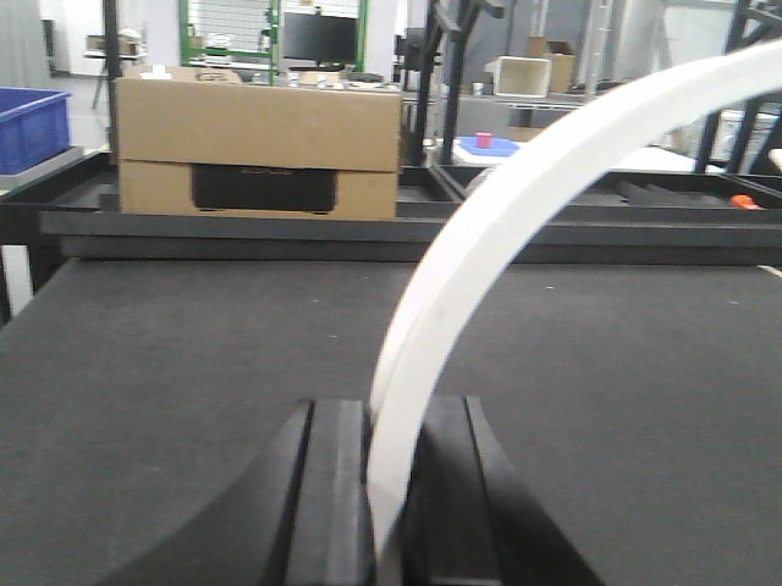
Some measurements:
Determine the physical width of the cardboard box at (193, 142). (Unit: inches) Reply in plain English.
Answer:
In reality, the cardboard box at (193, 142) is 8.6 inches wide.
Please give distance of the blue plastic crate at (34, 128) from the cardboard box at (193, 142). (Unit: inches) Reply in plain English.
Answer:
As the crow flies, the blue plastic crate at (34, 128) to the cardboard box at (193, 142) is 34.0 inches.
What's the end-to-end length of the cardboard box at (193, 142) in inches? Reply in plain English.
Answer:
At full length, the cardboard box at (193, 142) measures close to 17.6 inches.
